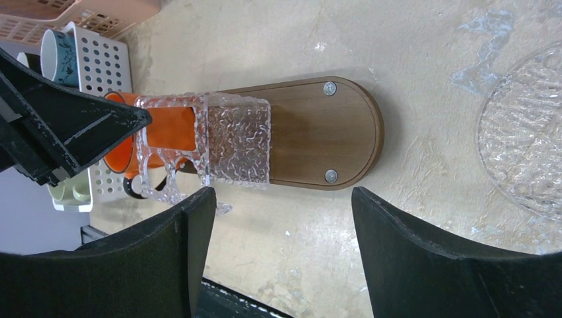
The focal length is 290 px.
Input: Depth estimate for the surface at <101, 81>, please. Report lengths in mm. Roughly is fine. Number only.
Output: 460
Input: Camera-to-surface at <118, 295> range (mm)? Roughly is fine. Number only.
Output: 64
Input: Distance of the surface at <109, 177> from the lens (mm)? Roughly is fine. Number only.
Output: 459
Input: Please tell me the depth of the surface at <98, 35> as seen from the camera. Report lengths in mm. Roughly is fine. Number only.
Output: 459
Input: The surface at <91, 218> is further than the surface at <404, 67> by how much (mm)? Roughly is fine. Number only.
Output: 432
Input: Depth to the surface at <322, 210>, please. Report lengths in mm. Roughly is fine. Number only.
Output: 294
